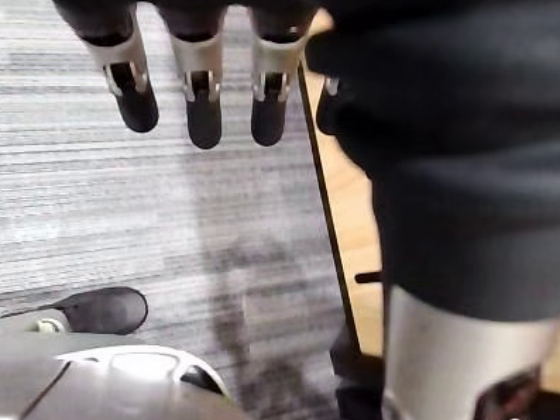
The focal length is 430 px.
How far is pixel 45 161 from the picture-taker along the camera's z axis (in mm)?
555

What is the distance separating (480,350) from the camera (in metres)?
0.074

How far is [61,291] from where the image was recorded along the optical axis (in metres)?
0.523

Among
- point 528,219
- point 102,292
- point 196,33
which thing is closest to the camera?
point 528,219

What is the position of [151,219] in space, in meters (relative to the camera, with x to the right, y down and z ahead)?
(-0.181, 0.013, 0.588)

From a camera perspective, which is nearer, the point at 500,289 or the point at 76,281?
the point at 500,289

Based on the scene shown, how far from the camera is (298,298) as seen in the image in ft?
2.124

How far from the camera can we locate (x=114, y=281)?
1.803 feet

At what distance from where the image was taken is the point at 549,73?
0.055 meters

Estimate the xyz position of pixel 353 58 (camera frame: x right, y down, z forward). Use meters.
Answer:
(0.011, -0.022, 0.066)

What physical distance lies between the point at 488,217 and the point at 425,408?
0.133ft

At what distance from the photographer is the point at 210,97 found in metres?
0.171

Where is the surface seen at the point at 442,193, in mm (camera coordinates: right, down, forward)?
(25, -2, 68)

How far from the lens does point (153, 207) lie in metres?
0.592

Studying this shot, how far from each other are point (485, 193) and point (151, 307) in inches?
21.65

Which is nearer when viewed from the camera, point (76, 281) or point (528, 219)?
point (528, 219)

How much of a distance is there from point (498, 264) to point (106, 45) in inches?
4.55

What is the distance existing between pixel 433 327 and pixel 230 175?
0.588 m

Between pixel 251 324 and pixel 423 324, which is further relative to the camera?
pixel 251 324

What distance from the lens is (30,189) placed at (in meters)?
0.543

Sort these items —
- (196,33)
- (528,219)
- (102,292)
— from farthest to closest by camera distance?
(102,292) > (196,33) > (528,219)

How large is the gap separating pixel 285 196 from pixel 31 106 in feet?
1.250
